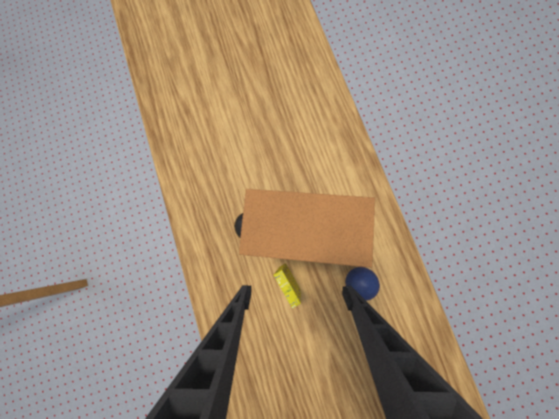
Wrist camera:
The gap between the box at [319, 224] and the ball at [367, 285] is 3.8 cm.
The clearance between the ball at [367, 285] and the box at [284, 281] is 9.4 cm.
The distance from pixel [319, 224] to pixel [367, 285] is 23.5 cm.
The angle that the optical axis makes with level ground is 81 degrees.
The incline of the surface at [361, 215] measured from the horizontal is 0 degrees.
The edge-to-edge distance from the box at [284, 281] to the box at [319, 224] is 3.1 cm.
